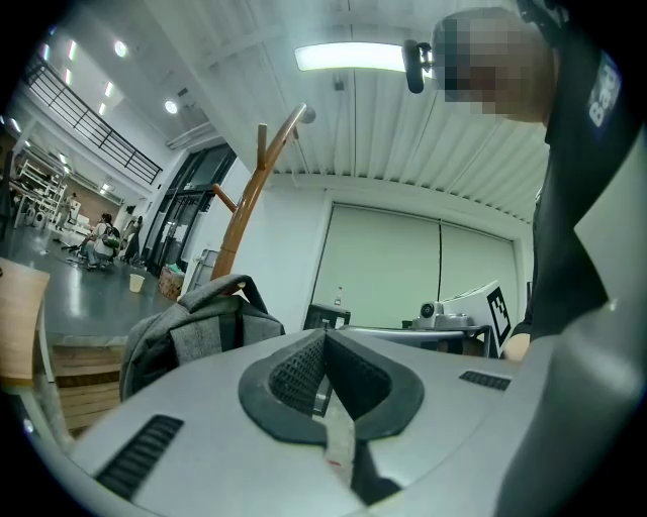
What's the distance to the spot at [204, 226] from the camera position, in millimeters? about 2360 mm
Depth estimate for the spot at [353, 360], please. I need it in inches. about 3 in
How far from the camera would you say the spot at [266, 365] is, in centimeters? about 6 cm
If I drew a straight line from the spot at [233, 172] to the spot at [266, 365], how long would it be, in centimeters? about 364 cm
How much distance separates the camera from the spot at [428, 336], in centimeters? about 9 cm
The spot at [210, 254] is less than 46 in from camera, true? nope
